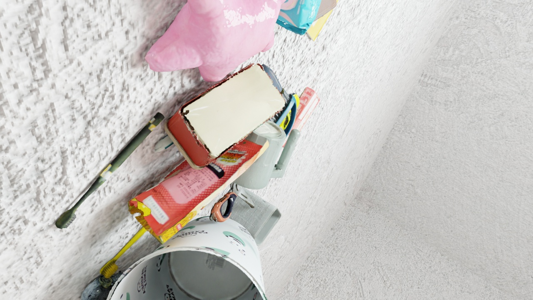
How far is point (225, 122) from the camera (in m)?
0.509
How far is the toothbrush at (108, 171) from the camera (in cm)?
48.3
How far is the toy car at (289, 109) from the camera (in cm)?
85.9
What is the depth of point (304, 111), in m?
0.920
